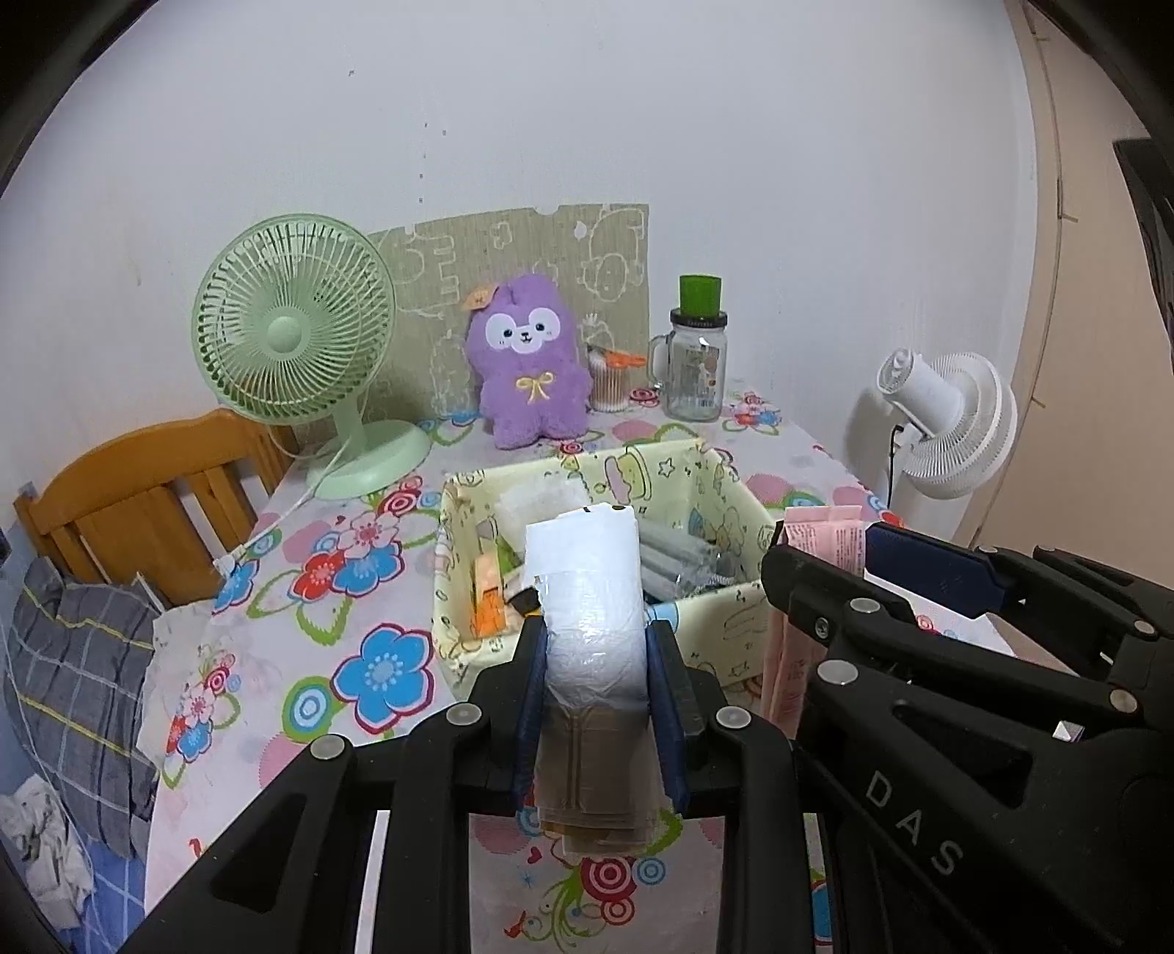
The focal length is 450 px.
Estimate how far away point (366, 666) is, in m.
0.29
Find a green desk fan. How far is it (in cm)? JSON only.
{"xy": [293, 330], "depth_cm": 31.2}
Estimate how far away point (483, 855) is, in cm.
18.7
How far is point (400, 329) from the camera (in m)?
0.54
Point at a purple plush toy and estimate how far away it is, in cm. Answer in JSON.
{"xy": [529, 360], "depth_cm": 49.8}
